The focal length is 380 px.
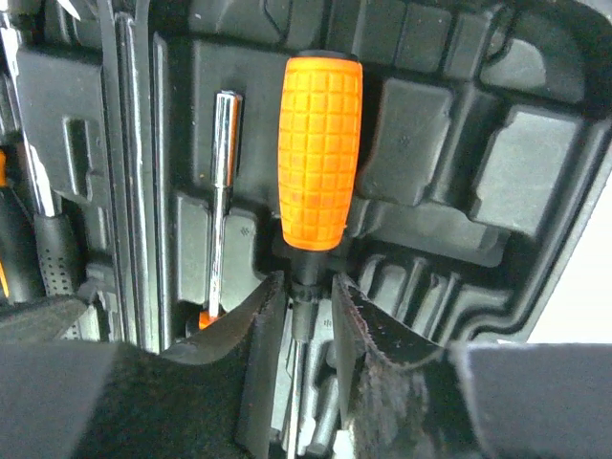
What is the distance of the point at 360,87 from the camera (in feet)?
0.374

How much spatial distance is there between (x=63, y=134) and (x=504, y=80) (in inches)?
6.30

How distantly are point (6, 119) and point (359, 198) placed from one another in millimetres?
143

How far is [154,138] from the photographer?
13.2 cm

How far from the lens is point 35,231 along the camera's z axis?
0.174 metres

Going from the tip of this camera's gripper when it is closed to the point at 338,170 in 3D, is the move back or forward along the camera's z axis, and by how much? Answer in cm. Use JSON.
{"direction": "back", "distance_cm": 3.0}

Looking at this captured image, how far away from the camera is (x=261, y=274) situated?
0.155 m

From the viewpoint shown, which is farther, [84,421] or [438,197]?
[438,197]

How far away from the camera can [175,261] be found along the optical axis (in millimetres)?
159

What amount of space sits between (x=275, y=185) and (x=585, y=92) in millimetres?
104

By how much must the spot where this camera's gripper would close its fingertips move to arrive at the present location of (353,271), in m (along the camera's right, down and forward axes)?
(0.019, -0.003, 0.007)

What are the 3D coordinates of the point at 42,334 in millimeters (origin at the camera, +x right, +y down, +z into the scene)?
(-117, 44, 163)

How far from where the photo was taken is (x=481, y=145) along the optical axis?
0.121 m

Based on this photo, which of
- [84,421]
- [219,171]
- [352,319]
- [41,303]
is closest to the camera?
[84,421]

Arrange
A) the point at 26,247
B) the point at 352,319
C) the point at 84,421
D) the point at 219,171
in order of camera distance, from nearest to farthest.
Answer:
the point at 84,421 < the point at 352,319 < the point at 219,171 < the point at 26,247

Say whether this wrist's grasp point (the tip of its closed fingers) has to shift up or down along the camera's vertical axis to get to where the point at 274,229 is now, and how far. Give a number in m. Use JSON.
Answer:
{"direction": "up", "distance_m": 0.020}

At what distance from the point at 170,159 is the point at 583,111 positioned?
0.135 m

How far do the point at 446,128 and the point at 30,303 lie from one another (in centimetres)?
17.8

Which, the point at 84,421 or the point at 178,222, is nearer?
the point at 84,421

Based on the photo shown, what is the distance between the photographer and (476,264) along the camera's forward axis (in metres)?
0.148

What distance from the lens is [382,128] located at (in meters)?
0.119

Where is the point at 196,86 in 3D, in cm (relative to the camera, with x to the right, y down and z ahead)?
(-4.1, -5.3, 13.4)

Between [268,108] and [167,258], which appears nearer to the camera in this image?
[268,108]

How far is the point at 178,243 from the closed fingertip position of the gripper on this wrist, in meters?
0.056

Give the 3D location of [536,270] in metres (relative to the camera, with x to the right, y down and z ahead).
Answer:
(0.075, 0.012, 0.123)

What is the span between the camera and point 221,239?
0.150m
